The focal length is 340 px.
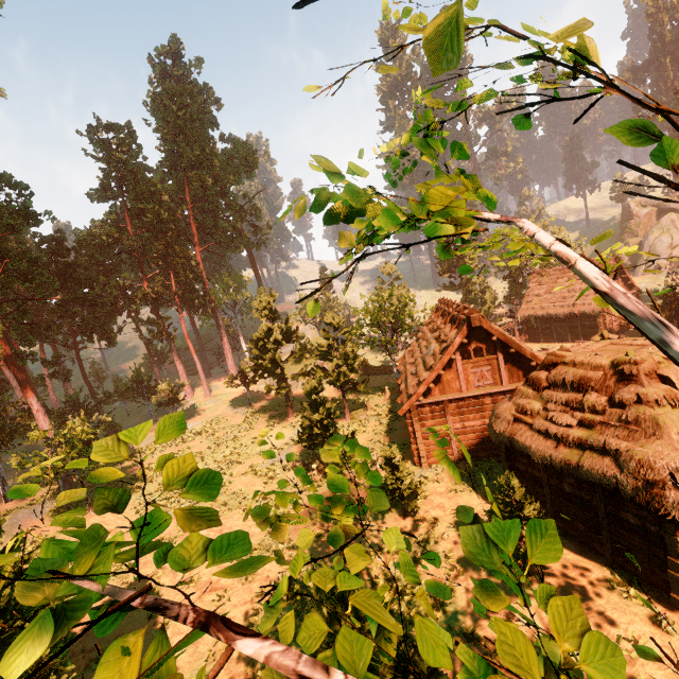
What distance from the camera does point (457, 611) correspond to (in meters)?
10.9

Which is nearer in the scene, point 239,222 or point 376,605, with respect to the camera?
point 376,605

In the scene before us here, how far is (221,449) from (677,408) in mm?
26504

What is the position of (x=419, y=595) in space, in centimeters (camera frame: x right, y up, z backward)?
(50, -159, -211)

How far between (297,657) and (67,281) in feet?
154

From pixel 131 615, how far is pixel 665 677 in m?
17.2

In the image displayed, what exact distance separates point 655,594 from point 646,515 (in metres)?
2.50

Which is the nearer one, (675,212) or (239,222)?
(239,222)

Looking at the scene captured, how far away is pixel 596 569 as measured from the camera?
36.5 feet

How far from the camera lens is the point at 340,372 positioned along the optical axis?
25469 millimetres

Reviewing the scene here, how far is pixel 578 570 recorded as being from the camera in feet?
36.8

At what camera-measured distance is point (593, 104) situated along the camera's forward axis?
2.64m

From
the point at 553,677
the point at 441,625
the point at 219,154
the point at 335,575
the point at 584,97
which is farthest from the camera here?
the point at 219,154

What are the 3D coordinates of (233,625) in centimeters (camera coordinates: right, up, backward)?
(-45, -121, -144)

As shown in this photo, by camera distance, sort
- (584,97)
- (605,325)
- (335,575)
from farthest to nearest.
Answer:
(605,325)
(584,97)
(335,575)

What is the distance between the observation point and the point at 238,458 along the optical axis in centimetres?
2589

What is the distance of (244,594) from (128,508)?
12170mm

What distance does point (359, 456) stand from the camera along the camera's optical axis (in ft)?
10.0

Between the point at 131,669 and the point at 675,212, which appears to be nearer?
the point at 131,669

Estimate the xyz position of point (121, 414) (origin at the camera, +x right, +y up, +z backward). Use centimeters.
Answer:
(-3153, -1082, -4909)

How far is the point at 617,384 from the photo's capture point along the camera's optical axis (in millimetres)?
10734

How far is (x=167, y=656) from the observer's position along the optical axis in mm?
1551

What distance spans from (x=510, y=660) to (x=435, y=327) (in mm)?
22803
